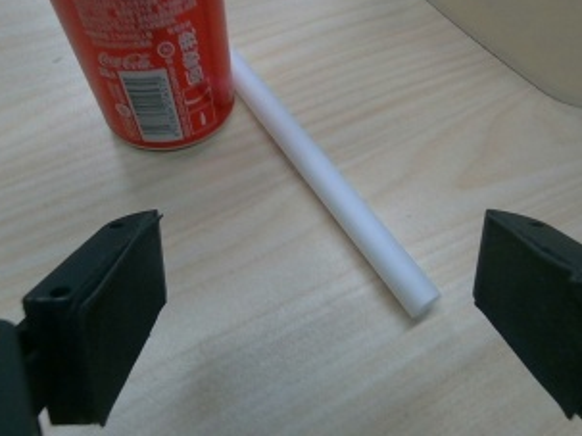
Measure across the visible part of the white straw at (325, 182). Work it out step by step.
True span: about 1.2 cm
Edges: (314, 191), (338, 172)
Span in the image = sqrt((338 - 314)^2 + (191 - 172)^2) = 31 px
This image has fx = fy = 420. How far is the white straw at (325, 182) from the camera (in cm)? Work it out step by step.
Distance = focal length * true span / span in the image = 420 * 1.2 / 31 = 16.3 cm
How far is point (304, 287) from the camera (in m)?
0.143
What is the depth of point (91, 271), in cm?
6.9
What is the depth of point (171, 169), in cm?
16.9
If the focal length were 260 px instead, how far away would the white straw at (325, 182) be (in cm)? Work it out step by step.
Distance = focal length * true span / span in the image = 260 * 1.2 / 31 = 10.1 cm
